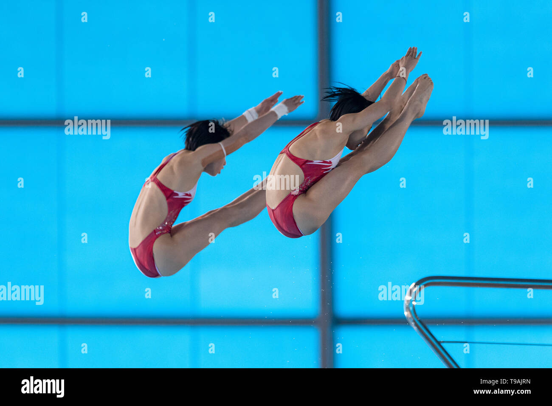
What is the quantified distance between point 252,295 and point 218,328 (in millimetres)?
404

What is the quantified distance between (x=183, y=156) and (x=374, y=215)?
8.10ft

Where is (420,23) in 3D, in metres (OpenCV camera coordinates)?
(1.16, -1.45, 7.70)

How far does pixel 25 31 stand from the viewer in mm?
7805

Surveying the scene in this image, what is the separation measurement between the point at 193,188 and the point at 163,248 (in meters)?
0.43

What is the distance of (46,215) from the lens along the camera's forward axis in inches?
312

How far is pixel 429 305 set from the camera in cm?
786

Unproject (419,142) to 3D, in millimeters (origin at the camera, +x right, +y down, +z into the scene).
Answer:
(1165, -492, 7758)

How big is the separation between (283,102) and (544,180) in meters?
2.69

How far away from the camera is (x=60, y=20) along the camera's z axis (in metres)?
7.78

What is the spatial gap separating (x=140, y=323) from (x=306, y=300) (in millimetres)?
1394

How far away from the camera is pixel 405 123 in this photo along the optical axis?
5.71 meters

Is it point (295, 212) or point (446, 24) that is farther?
point (446, 24)

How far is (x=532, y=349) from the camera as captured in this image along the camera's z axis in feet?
25.7

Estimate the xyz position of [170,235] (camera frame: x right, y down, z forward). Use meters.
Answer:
(-0.65, 0.20, 5.88)

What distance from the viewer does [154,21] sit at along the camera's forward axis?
7754 millimetres

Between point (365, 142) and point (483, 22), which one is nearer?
point (365, 142)

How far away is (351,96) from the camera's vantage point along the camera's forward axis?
5.86 metres

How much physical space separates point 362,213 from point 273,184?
6.87 ft

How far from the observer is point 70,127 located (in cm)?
784

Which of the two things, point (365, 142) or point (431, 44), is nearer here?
point (365, 142)
